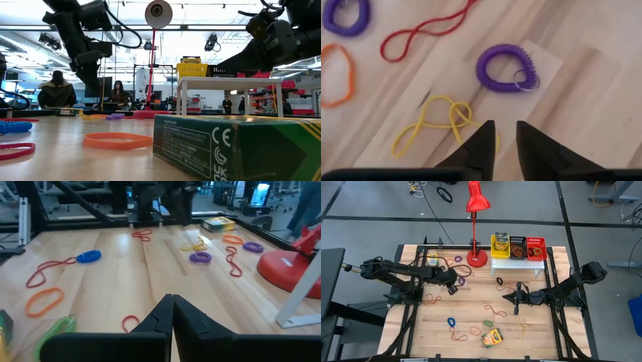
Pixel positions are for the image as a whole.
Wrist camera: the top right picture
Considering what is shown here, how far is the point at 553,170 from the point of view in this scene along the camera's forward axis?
0.058 meters

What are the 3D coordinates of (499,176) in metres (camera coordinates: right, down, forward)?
(0.016, 0.077, 0.172)

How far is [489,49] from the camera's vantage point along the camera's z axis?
0.601 feet

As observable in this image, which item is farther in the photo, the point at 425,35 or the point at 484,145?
the point at 425,35

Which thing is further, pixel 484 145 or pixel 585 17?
pixel 585 17

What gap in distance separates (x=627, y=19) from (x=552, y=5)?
70mm

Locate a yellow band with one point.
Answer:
[438,122]

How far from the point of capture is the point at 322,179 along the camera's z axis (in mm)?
36

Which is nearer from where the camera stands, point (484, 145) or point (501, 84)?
point (484, 145)

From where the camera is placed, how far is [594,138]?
167mm

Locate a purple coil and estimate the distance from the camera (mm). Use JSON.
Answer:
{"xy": [506, 76], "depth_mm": 184}

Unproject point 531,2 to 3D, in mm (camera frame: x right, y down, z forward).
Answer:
(49, -85, 192)

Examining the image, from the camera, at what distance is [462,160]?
0.210 feet

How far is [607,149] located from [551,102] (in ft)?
0.205

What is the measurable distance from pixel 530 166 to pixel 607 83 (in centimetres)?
13.6

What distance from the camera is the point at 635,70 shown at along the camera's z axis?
6.73 inches

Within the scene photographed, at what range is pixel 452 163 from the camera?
0.204 feet

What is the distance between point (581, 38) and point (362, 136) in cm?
22.9

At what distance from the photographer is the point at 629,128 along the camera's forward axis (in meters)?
0.165
